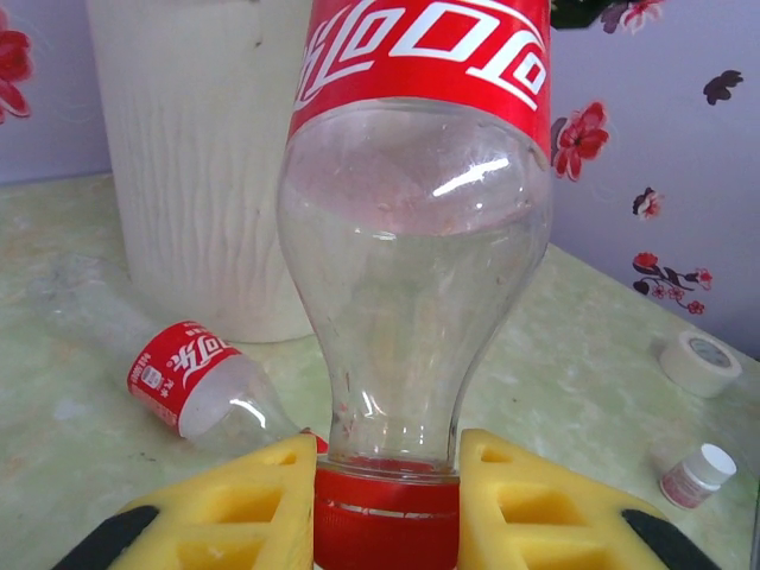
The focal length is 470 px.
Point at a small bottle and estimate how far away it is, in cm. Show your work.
Position in the image: (708, 468)
Edge pixels: (669, 499), (725, 453)
Span in pixels = sqrt((725 - 669)^2 + (499 - 453)^2) = 72 px
Real span: about 5.6 cm
Distance = focal length * real span / span in pixels = 470 * 5.6 / 72 = 36.6 cm
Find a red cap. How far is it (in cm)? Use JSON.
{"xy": [354, 537], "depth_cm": 7.7}
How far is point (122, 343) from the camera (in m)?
0.334
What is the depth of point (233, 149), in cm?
28.6
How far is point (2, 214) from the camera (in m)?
0.440
